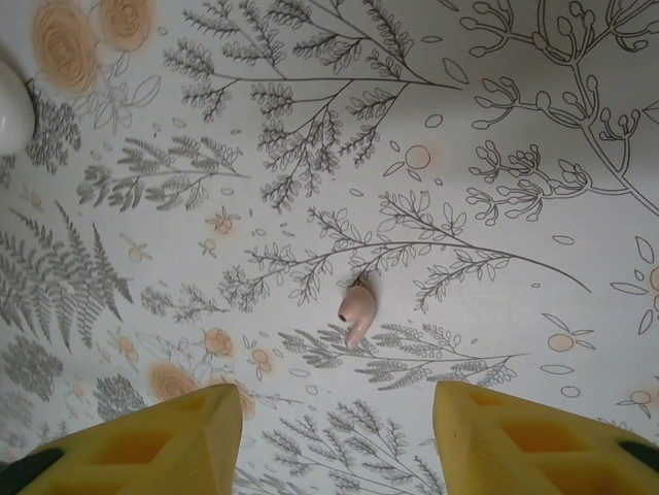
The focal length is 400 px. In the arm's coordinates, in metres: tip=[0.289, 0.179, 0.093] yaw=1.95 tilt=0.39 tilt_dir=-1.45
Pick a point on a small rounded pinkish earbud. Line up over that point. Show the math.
Small rounded pinkish earbud: pixel (357, 308)
Spot straight below the gripper: (408, 271)
Error right in the image ≈ -0.019 m
Error up in the image ≈ -0.014 m
Image right, in the arm's axes = (cos(yaw), sin(yaw)) = (cos(1.95), sin(1.95)) = (-0.370, 0.929)
Image up, in the arm's axes = (-sin(yaw), cos(yaw)) = (-0.929, -0.370)
Move = error right * image right + error up * image up = -0.019 * (-0.370, 0.929) + (-0.014) * (-0.929, -0.370) = (0.020, -0.012) m
Target = tip + move = (0.289, 0.179) + (0.020, -0.012) = (0.309, 0.167) m
Distance to move = sqrt(0.020^2 + (-0.012)^2) = 0.023 m
Lined up before the move (within 0.02 m)? 0.023 >= 0.02, so no
